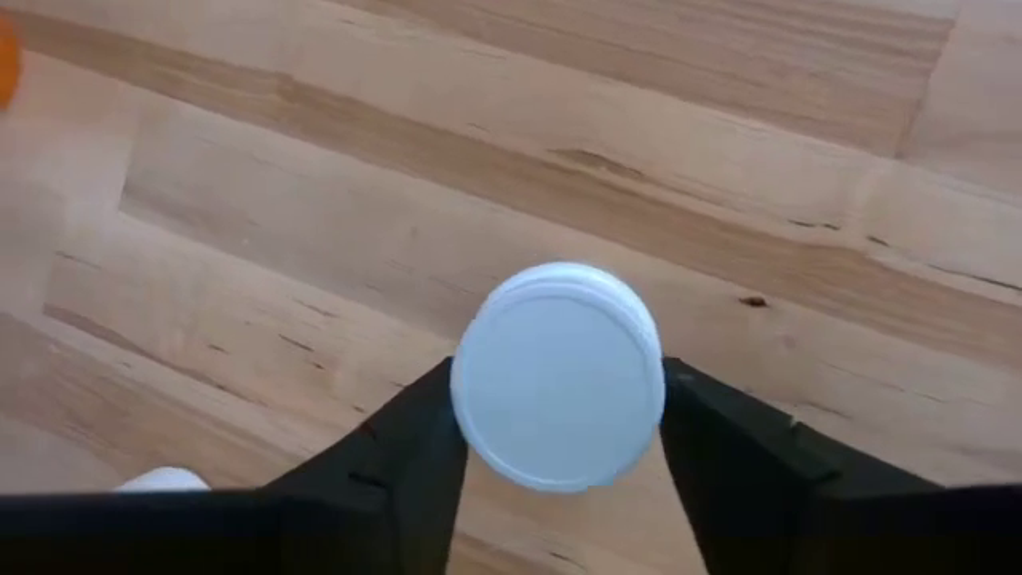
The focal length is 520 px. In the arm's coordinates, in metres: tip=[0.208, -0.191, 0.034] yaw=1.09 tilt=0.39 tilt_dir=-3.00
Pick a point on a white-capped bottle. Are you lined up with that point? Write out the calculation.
White-capped bottle: at (558, 376)
Going straight down, the gripper lands at: (570, 375)
Offset right in the picture: about 0.002 m
Offset up in the picture: about 0.007 m
Picture right, in the arm's axes = (cos(yaw), sin(yaw)) = (cos(1.09), sin(1.09)) = (0.462, 0.887)
Picture up, in the arm's axes = (-sin(yaw), cos(yaw)) = (-0.887, 0.462)
Move = offset right * picture right + offset up * picture up = 0.002 * (0.462, 0.887) + 0.007 * (-0.887, 0.462) = (-0.005, 0.005) m
Goal = tip + move = (0.208, -0.191) + (-0.005, 0.005) = (0.203, -0.186) m
Distance to move = sqrt((-0.005)^2 + 0.005^2) = 0.007 m
Lined up (within 0.02 m)? 0.007 < 0.02, so yes
